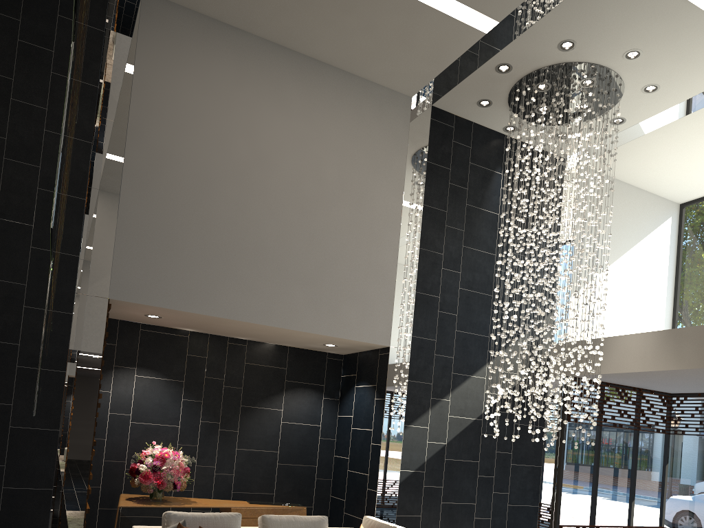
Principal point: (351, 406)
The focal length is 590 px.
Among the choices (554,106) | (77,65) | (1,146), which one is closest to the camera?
(77,65)

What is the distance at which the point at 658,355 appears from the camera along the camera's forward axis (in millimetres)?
7260

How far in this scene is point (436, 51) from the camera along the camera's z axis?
6.49m

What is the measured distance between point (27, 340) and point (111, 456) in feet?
6.40

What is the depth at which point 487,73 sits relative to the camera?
6789 mm

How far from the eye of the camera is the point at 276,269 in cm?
659

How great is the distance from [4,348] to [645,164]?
8.56m

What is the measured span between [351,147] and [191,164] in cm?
195

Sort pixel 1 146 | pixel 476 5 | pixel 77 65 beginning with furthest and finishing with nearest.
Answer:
1. pixel 476 5
2. pixel 1 146
3. pixel 77 65

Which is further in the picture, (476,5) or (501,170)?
(501,170)

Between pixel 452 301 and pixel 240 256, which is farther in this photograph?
pixel 452 301

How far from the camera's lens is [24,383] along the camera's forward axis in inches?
216

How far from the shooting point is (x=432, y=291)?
7533 mm

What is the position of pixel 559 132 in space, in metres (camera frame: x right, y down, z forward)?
(2.30, -3.03, 6.55)

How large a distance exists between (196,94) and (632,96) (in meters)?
4.99

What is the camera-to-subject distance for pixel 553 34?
19.8 ft

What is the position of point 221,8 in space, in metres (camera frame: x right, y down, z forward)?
(-1.35, -4.10, 6.11)

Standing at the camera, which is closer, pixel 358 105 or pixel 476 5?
pixel 476 5

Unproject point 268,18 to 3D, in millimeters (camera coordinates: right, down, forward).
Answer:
(-874, -4054, 6202)

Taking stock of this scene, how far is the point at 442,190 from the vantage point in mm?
7599

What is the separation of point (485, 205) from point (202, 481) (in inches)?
204

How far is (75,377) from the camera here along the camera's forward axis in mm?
5675

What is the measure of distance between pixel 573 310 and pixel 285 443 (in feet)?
13.1
